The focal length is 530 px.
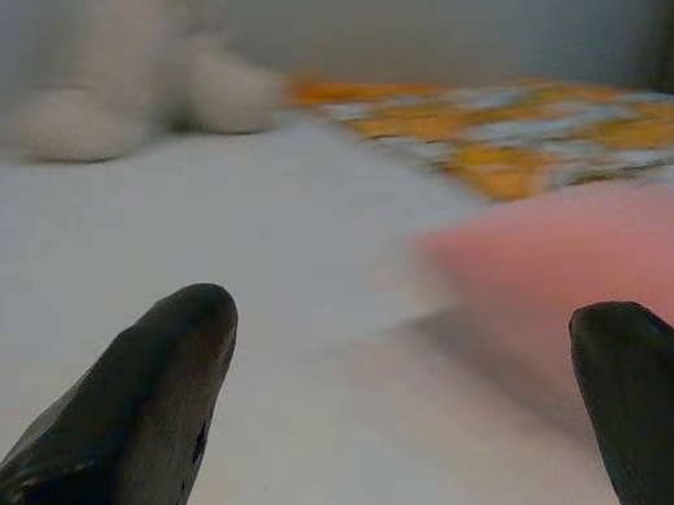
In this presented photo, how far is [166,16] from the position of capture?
35.66 inches

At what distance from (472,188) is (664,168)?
0.329m

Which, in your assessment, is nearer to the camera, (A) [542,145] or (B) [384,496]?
(B) [384,496]

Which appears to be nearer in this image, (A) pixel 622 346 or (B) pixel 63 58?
(A) pixel 622 346

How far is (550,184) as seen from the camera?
0.743 m

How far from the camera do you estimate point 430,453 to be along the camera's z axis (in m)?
0.335

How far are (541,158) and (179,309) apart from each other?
0.848 meters

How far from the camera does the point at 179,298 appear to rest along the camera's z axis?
0.309ft

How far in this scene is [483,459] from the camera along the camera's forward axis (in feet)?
1.074

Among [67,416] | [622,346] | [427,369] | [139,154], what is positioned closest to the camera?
[67,416]

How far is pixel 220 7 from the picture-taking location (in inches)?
37.96

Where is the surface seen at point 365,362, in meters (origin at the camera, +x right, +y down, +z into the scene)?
(0.022, 0.087, 0.418)

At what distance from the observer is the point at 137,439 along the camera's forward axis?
6.2 centimetres

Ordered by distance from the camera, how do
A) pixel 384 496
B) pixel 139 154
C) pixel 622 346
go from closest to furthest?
pixel 622 346, pixel 384 496, pixel 139 154

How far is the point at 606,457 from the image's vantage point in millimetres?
88

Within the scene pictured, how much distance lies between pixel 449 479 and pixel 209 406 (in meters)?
0.267

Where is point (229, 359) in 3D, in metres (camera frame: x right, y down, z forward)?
(-0.022, 0.022, 0.109)

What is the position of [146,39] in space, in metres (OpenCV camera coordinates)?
(-0.312, -0.350, 0.900)

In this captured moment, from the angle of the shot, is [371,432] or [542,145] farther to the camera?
[542,145]

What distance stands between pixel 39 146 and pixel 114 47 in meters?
0.200

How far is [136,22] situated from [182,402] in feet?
3.128

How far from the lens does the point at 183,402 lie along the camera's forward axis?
0.076 metres

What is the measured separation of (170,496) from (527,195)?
70.1cm
